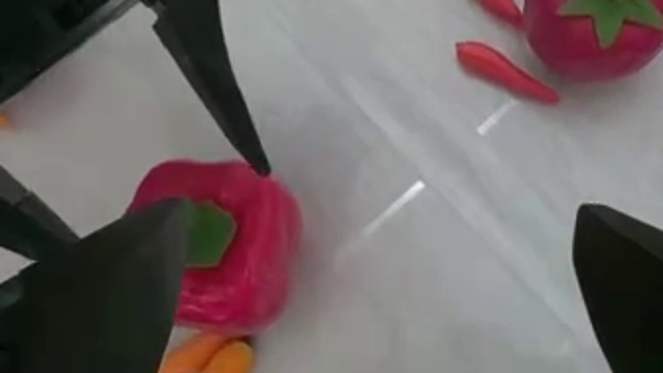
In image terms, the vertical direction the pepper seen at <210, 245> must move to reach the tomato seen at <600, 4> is up.
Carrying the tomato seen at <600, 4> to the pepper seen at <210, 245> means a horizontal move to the left in the frame.
